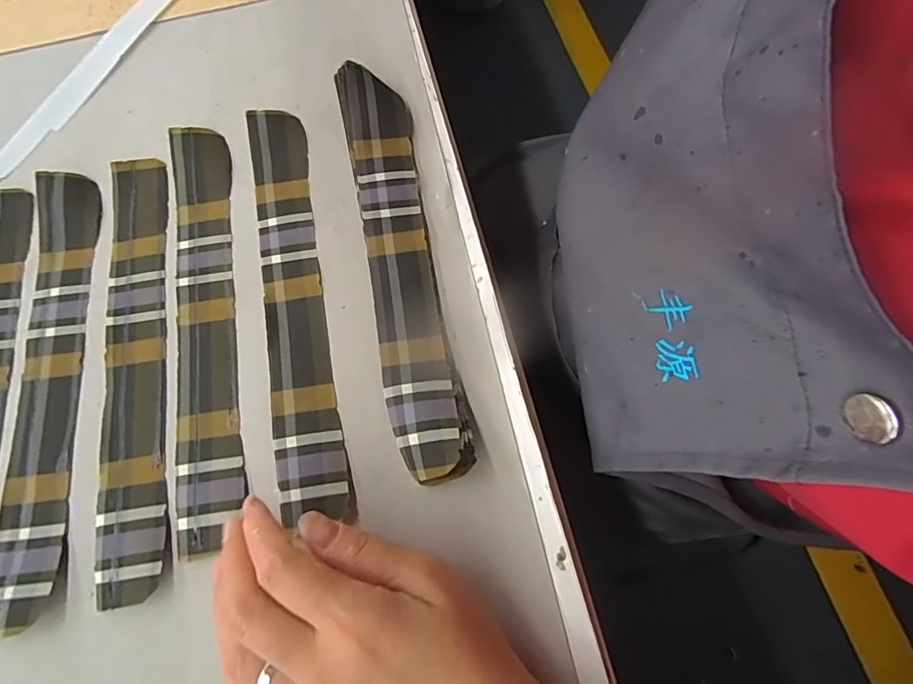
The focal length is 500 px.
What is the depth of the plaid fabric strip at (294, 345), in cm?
30.2
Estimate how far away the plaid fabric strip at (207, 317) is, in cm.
29.9
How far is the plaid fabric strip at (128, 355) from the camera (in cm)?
29.4
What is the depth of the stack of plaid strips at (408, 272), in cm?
29.5
